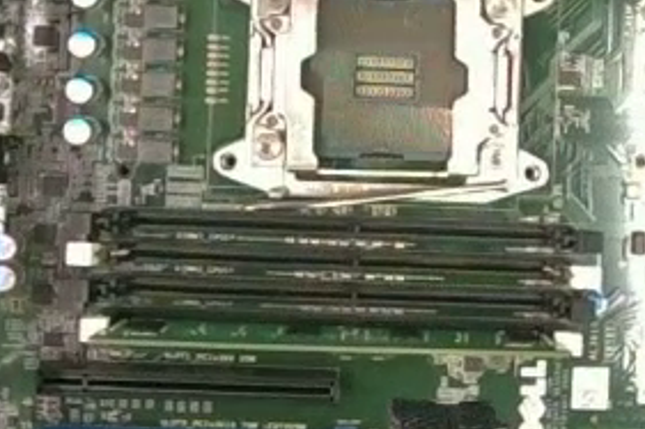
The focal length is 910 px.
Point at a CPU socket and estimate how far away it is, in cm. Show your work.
Position in the image: (386, 53)
Edge pixels: (248, 69), (519, 76)
Size in the image = √((519 - 248)² + (76 - 69)²) = 271 px
Physical size ≈ 8.4 cm
Distance = focal length × physical size / size in the image = 910 × 8.4 / 271 = 28.2 cm
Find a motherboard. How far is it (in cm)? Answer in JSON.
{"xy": [299, 104], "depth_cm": 27.6}
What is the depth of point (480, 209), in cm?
28.3
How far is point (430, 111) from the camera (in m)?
0.282
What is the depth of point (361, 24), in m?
0.283
